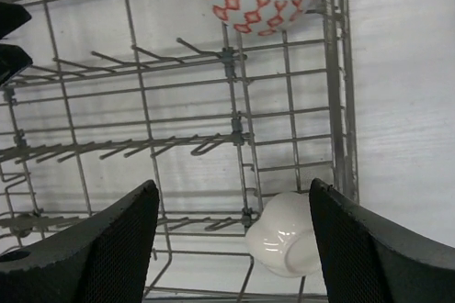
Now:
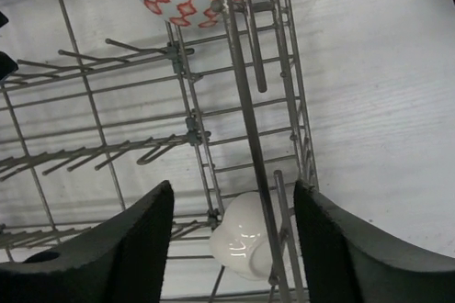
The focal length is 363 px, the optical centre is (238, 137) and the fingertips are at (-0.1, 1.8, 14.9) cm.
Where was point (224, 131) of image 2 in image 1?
[264, 135]
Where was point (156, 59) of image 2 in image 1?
[210, 62]
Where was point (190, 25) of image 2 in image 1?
[251, 32]
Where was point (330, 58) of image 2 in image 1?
[370, 74]
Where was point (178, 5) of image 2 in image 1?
[246, 13]
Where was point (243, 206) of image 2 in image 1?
[281, 204]
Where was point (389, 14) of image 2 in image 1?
[430, 37]
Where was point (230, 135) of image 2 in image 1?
[269, 138]
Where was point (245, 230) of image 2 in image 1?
[282, 228]
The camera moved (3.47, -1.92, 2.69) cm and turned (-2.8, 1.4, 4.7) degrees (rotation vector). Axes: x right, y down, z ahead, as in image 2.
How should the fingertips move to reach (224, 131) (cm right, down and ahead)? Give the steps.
Match in image 1: (264, 135)
Lens distortion: small
Corrected for the turn = (264, 135) rotated by (2.8, -1.4, -4.7) degrees = (254, 116)
Disparity in x = 254 − 224 = 30 px
Pixels from centre = 254 − 238 = 16 px
Depth = (focal length × move right − pixels from centre × move ahead) / disparity = (363 × 3.47 − 16 × 2.69) / 30 = (1259.61 − 43.04) / 30 = 1216.57 / 30 = 40.6 cm
Right of the camera = (x − centre x) × depth / focal length = (224 − 238) × 40.6 / 363 = -1.6 cm
Down from the camera = (y − centre y) × depth / focal length = (131 − 137) × 40.6 / 363 = -0.7 cm
From the fingertips = (right, down, depth) − fingertips = (-1.6, -0.7, 40.6) − (-0.1, 1.8, 14.9) = (-1.5, -2.5, 25.7) cm
Between the fingers? no
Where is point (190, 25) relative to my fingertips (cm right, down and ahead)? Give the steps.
Match in image 1: (251, 32)
Lens distortion: small
Corrected for the turn = (251, 32) rotated by (2.8, -1.4, -4.7) degrees = (233, 12)
Disparity in x = 233 − 190 = 43 px
Pixels from centre = 233 − 238 = -5 px
Depth = (focal length × move right − pixels from centre × move ahead) / disparity = (363 × 3.47 − (-5) × 2.69) / 43 = (1259.61 − (-13.45)) / 43 = 1273.06 / 43 = 29.6 cm
Right of the camera = (x − centre x) × depth / focal length = (190 − 238) × 29.6 / 363 = -3.9 cm
Down from the camera = (y − centre y) × depth / focal length = (25 − 137) × 29.6 / 363 = -9.1 cm
From the fingertips = (right, down, depth) − fingertips = (-3.9, -9.1, 29.6) − (-0.1, 1.8, 14.9) = (-3.8, -10.9, 14.7) cm
Between the fingers? no
